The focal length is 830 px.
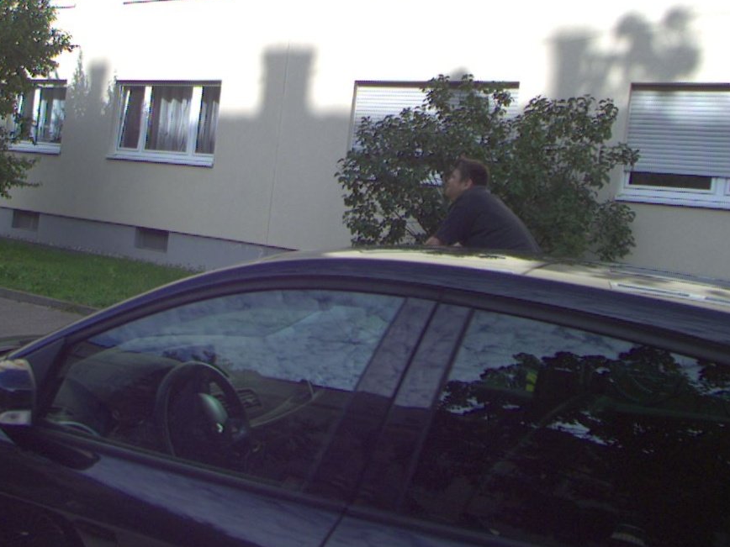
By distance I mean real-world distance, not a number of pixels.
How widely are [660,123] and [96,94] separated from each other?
380 inches

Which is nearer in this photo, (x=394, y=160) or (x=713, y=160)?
(x=394, y=160)

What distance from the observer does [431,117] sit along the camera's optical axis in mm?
10928

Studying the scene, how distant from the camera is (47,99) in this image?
16.3 meters

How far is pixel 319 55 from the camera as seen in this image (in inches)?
493

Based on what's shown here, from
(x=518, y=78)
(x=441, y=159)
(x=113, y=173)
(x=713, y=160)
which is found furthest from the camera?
(x=113, y=173)

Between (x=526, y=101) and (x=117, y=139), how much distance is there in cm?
757

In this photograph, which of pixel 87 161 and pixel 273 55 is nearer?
pixel 273 55

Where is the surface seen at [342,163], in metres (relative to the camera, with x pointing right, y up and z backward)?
(-0.36, 1.58, -12.32)

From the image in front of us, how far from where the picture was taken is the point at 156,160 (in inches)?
562

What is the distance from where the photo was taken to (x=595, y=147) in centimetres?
903

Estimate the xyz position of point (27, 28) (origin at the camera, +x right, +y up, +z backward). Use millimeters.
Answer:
(-4934, 3448, -11457)

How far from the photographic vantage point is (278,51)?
12.9 m

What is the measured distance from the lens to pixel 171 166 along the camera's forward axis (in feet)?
45.6

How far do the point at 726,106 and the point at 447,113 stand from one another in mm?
3231

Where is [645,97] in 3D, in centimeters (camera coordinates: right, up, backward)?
(335, 207, -1054)

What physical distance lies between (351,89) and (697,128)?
15.2 feet

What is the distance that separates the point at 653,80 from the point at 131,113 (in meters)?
9.22

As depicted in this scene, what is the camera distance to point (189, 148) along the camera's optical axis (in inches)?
549

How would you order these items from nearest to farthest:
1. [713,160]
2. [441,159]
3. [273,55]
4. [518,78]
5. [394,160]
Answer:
[441,159], [394,160], [713,160], [518,78], [273,55]

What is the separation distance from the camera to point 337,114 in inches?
487

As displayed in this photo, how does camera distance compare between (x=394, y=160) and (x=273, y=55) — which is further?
(x=273, y=55)

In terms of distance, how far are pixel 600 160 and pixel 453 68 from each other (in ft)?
9.11
